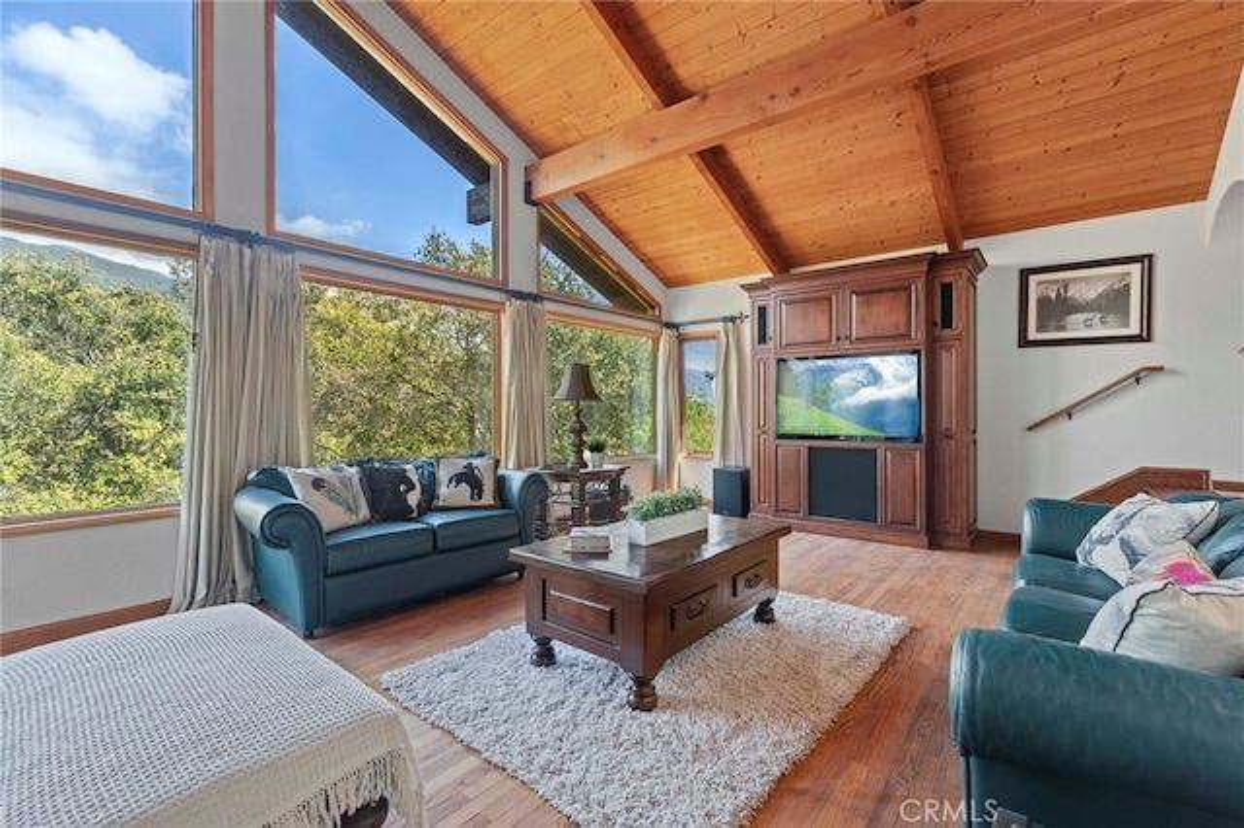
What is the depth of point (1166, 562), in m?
1.755
